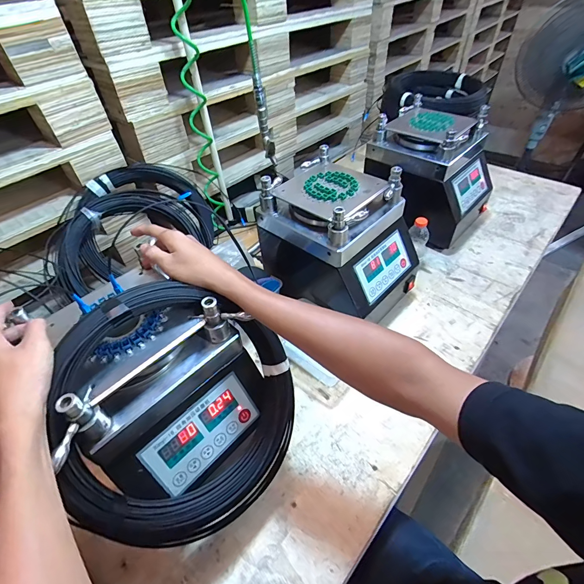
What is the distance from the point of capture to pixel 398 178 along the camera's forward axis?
0.623 m

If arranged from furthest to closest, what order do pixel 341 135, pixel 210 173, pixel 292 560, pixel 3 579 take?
pixel 341 135, pixel 210 173, pixel 292 560, pixel 3 579

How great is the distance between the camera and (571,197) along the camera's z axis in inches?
40.51

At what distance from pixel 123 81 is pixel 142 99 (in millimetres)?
53

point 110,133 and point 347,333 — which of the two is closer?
point 347,333

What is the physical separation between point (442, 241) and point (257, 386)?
672 millimetres

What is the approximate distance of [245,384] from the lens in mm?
483

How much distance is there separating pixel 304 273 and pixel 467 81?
0.958 metres

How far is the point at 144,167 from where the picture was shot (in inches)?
31.38

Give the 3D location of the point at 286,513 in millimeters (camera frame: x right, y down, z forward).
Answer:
(-8, 337, 509)

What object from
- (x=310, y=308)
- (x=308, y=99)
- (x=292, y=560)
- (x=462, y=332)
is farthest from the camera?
(x=308, y=99)

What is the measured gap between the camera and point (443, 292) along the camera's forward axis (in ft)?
2.643

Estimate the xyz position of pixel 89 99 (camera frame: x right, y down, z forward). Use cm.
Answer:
(-44.4, -42.0, 69.7)

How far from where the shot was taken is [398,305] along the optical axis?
0.781m

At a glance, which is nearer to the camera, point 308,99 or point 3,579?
point 3,579

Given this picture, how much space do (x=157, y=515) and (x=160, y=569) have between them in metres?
0.168

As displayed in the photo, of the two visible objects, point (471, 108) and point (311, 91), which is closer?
point (471, 108)

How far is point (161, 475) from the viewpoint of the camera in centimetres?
41.7

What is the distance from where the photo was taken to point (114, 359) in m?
0.388

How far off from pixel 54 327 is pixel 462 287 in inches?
32.50

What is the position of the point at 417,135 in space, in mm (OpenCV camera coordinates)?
(300, -378, 789)

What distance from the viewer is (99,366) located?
1.271 feet

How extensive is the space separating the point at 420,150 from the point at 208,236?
577 millimetres
